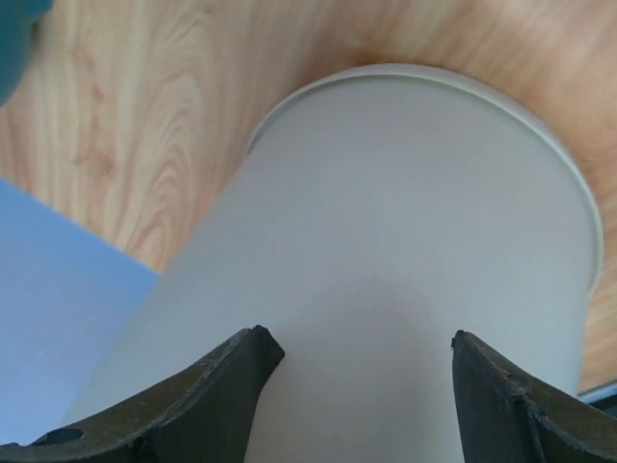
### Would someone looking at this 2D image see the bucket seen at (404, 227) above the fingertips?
yes

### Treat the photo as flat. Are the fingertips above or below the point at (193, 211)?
below

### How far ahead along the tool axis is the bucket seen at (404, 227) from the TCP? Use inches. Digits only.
2.1

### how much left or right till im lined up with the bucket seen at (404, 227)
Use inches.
right: 0.7

